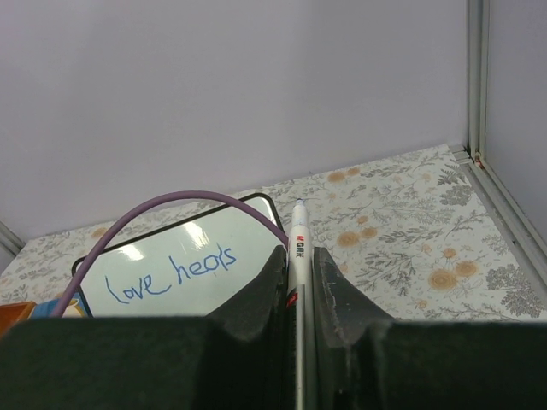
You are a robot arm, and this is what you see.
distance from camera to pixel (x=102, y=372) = 3.2 centimetres.
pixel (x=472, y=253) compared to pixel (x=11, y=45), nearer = Pixel (x=472, y=253).
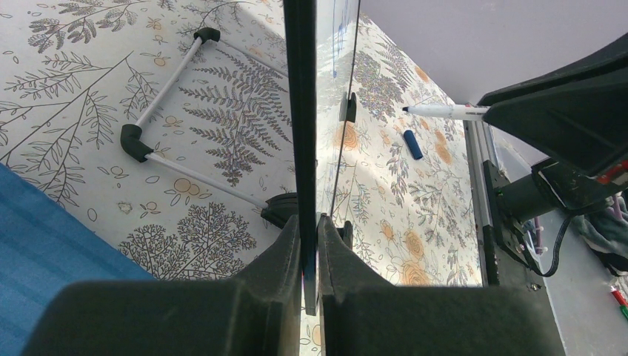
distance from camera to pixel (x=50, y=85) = 18.9 centimetres.
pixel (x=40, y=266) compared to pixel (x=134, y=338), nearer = Pixel (x=134, y=338).
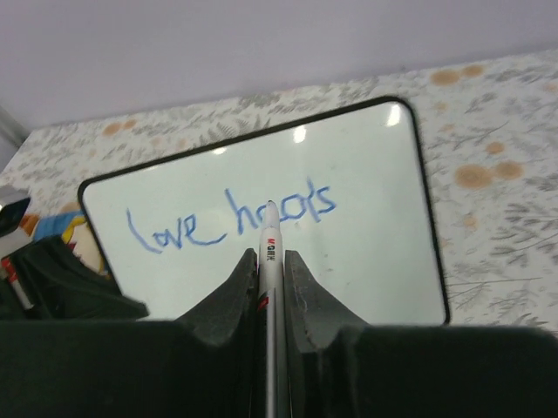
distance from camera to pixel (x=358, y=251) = 31.5 centimetres.
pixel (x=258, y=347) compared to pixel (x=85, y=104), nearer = Pixel (x=258, y=347).
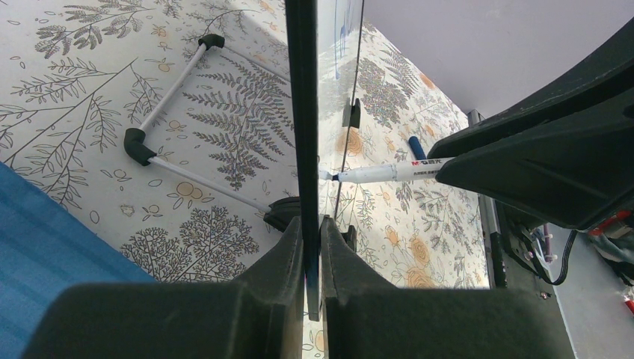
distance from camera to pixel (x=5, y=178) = 14.7 centimetres.
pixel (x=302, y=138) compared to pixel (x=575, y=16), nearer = Pixel (x=302, y=138).
